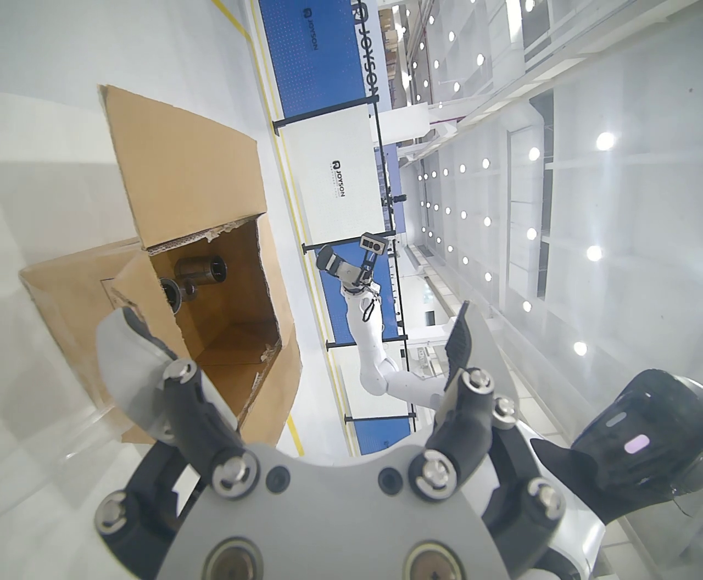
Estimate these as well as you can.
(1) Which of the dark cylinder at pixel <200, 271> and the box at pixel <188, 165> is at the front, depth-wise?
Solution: the box
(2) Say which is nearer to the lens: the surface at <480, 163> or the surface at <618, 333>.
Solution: the surface at <618, 333>
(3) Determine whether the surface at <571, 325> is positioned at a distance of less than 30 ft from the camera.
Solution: yep
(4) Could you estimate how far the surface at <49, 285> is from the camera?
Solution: 0.8 ft
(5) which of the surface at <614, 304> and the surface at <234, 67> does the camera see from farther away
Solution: the surface at <614, 304>
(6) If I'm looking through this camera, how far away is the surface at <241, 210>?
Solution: 1.2 ft
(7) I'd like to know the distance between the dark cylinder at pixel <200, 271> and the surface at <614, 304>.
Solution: 18.7 ft
